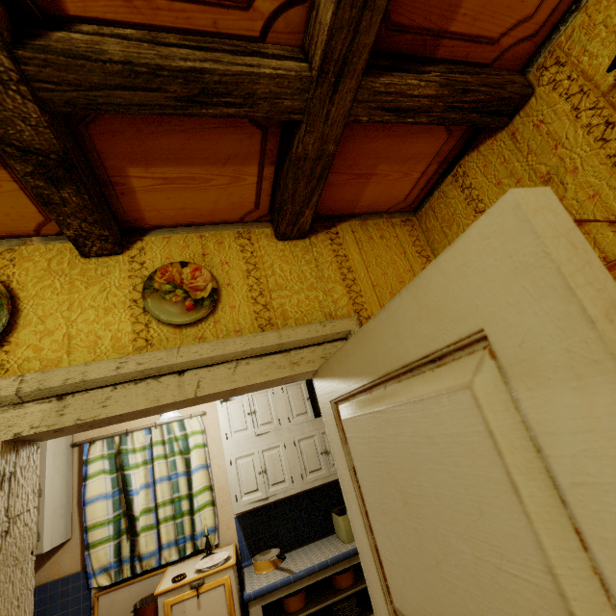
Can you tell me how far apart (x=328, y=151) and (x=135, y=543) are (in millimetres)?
3677

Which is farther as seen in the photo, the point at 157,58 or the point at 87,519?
the point at 87,519

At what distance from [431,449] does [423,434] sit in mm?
32

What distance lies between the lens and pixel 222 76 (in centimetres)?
82

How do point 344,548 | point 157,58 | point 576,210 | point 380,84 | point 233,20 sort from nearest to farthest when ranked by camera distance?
1. point 157,58
2. point 233,20
3. point 380,84
4. point 576,210
5. point 344,548

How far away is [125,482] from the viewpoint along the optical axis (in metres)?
3.02

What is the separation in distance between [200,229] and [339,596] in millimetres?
3207

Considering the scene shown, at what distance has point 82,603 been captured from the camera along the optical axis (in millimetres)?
2699

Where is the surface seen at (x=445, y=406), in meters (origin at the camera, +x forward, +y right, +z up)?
(0.58, 0.26, -0.19)

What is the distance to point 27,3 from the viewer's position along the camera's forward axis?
69 centimetres

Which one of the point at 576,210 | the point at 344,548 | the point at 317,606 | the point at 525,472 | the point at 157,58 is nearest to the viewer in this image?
the point at 525,472

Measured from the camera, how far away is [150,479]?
10.4 feet

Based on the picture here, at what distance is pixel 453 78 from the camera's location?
104cm

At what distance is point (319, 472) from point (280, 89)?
3218mm

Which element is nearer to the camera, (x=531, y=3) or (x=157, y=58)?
(x=157, y=58)

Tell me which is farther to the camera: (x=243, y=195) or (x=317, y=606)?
(x=317, y=606)

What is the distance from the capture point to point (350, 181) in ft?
4.86

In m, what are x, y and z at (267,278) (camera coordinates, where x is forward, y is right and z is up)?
(1.46, -0.19, 0.14)

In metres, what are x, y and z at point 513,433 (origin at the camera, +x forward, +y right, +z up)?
(0.46, 0.31, -0.19)

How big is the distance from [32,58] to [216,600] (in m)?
3.37

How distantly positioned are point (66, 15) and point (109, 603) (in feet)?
13.2

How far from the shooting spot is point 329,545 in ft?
9.88

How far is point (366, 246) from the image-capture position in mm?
1674
